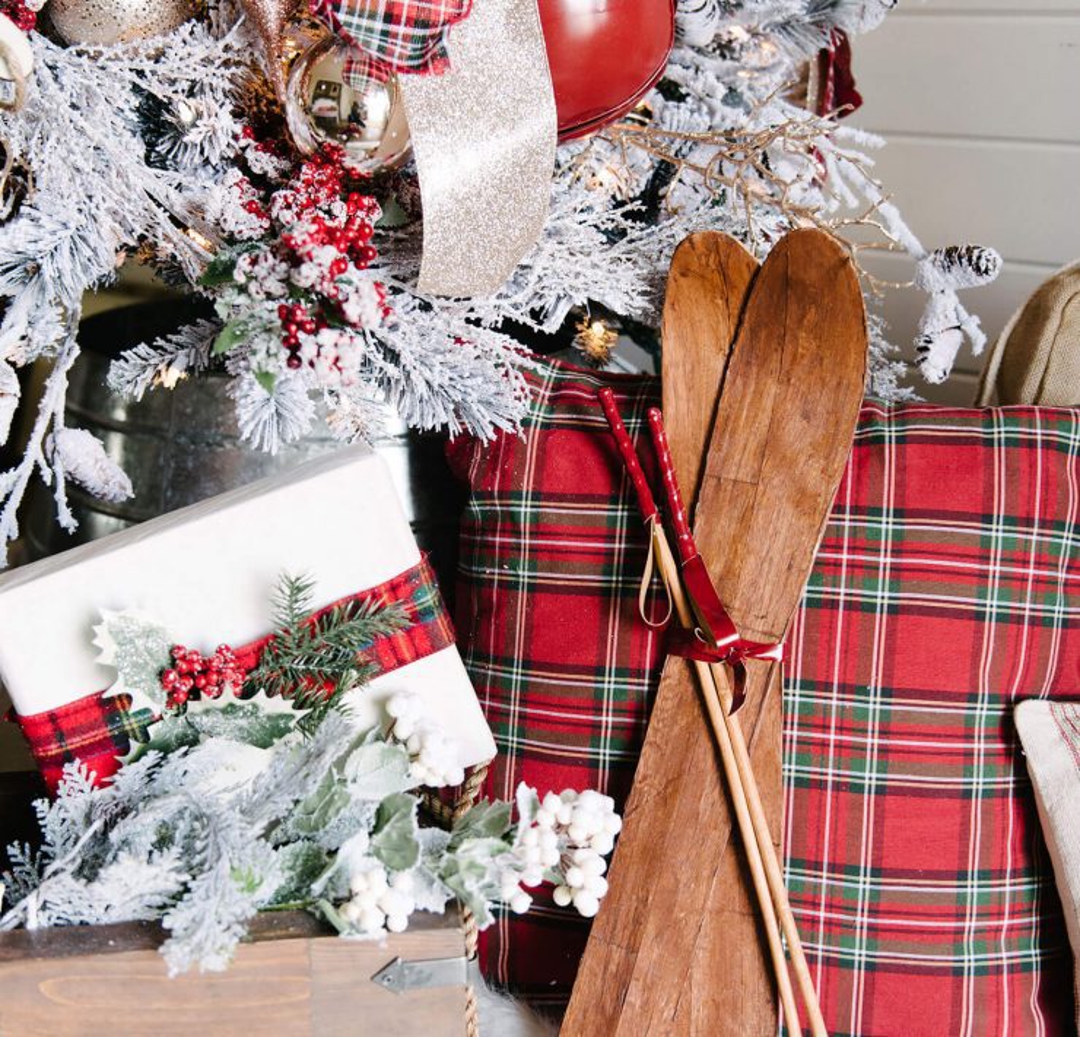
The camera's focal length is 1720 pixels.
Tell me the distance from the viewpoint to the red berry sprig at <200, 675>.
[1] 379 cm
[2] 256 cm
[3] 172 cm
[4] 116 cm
[4]
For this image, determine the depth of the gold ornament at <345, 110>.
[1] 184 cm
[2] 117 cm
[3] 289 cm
[2]
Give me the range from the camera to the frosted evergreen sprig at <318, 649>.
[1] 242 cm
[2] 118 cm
[2]
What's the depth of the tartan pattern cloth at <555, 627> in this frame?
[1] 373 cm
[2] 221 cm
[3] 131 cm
[3]
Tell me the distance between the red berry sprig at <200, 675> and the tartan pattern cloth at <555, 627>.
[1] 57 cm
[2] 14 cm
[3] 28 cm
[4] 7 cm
[3]
